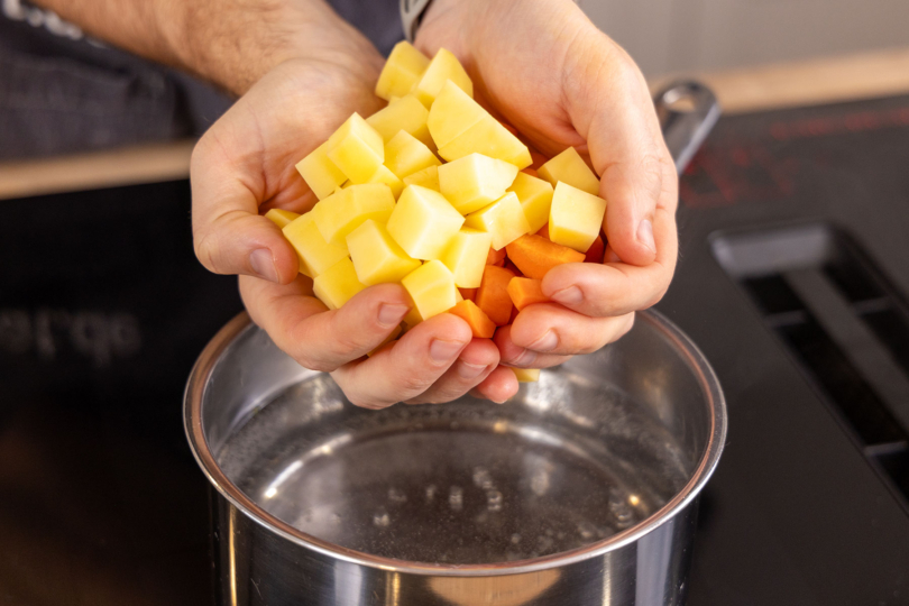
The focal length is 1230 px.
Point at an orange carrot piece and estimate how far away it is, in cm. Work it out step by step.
Pixel: (540, 255)
Endpoints: (508, 253), (582, 257)
Size in the image = √((582 - 508)² + (257 - 253)²) = 74 px
Actual size ≈ 2.4 cm
Depth = focal length × actual size / size in the image = 1230 × 2.4 / 74 = 39.9 cm
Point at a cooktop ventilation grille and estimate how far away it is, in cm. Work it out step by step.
Pixel: (836, 330)
Endpoints: (773, 229), (908, 507)
Size in the image = √((908 - 773)² + (507 - 229)²) = 309 px
Actual size ≈ 13.0 cm
Depth = focal length × actual size / size in the image = 1230 × 13.0 / 309 = 51.7 cm
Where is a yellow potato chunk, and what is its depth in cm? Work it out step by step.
Pixel: (488, 144)
Endpoints: (439, 146), (529, 149)
Size in the image = √((529 - 439)² + (149 - 146)²) = 90 px
Actual size ≈ 3.0 cm
Depth = focal length × actual size / size in the image = 1230 × 3.0 / 90 = 41.0 cm
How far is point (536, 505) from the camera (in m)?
0.422
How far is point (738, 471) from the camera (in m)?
0.437
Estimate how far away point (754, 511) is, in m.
0.422
